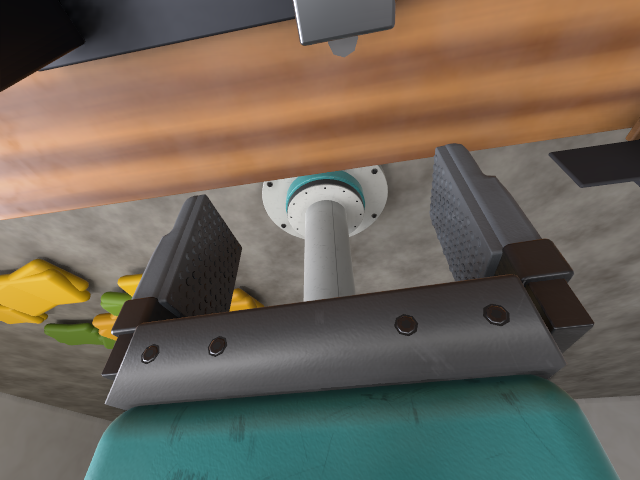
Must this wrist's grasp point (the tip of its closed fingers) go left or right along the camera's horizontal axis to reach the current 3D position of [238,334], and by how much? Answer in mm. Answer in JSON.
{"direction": "left", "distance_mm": 21}

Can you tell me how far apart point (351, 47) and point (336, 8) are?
46 millimetres

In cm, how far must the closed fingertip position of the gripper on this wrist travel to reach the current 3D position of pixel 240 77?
15.4

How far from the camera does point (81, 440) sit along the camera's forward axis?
4.361m

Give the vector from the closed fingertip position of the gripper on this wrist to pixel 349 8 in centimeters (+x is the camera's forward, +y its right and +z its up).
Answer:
(-1.8, 1.0, 7.5)

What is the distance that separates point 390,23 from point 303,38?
3.6 centimetres

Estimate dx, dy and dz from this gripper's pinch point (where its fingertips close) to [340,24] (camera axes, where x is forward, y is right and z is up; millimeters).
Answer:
(-14, 7, 71)

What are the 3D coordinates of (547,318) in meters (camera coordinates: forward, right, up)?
(0.063, 0.049, -0.017)

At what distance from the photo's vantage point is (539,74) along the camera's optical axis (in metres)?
0.223

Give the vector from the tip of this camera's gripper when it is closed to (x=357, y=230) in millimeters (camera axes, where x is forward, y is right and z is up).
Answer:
(1266, 180, 30)

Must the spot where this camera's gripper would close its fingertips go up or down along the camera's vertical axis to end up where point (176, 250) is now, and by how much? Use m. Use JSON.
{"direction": "down", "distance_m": 0.020}

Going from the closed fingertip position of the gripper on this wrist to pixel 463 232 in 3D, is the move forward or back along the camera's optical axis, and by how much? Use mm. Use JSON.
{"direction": "back", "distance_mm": 39}

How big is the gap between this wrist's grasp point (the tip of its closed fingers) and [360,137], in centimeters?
15.4

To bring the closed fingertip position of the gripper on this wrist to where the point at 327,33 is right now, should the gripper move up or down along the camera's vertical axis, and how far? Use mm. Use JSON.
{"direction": "up", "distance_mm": 69}

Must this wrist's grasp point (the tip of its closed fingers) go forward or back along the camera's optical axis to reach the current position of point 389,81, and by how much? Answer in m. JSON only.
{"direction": "forward", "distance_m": 0.094}

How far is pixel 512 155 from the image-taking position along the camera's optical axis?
115.3cm

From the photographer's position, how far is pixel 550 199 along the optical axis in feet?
4.374

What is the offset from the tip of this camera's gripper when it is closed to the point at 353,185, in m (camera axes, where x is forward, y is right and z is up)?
(0.995, 0.129, 0.197)

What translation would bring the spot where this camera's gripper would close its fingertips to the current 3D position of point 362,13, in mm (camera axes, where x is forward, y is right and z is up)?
(-16, 15, 74)
